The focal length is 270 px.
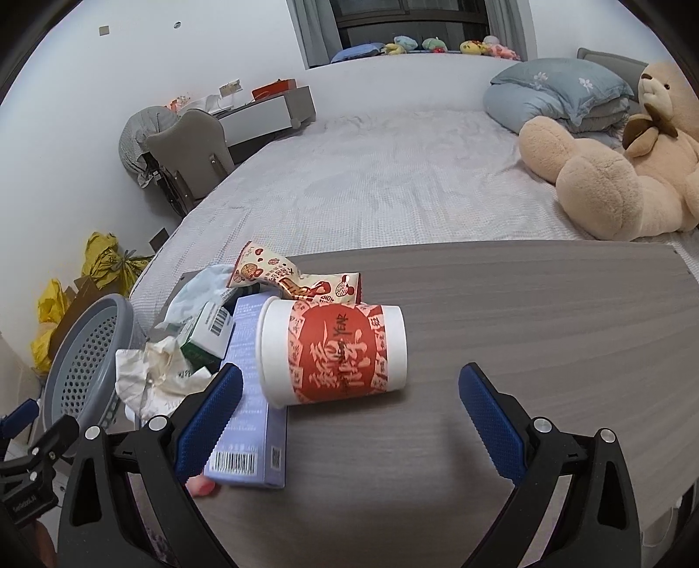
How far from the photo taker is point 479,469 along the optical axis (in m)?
0.12

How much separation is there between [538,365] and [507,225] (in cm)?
35.0

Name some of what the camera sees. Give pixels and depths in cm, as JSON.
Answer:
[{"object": "table", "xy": [546, 315], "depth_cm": 18.1}, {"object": "red snack bag", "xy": [297, 280], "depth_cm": 20.9}, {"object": "red paper cup", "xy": [337, 354], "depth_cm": 13.9}, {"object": "pink toy", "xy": [202, 487], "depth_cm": 12.3}, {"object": "lilac box", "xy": [249, 402], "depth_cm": 15.1}]

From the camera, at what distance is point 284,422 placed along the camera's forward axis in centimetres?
16.2

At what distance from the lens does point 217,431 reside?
0.08 metres

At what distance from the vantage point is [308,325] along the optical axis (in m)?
0.14

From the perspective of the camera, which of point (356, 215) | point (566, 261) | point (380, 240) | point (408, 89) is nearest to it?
point (566, 261)

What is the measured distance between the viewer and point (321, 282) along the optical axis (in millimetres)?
204

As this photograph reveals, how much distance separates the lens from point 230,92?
124.9 centimetres

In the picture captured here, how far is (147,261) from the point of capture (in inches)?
42.86

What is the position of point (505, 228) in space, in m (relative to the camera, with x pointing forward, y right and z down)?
(0.413, 0.276, -0.125)

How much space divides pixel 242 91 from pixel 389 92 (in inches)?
37.16

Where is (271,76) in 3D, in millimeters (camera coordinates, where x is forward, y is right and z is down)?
(1194, -492, -1385)

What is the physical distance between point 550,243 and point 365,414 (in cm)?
26.3

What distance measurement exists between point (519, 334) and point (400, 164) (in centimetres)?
63.6

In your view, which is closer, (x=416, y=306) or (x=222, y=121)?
(x=416, y=306)

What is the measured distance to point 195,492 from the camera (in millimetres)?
120

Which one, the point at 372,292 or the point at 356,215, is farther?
the point at 356,215
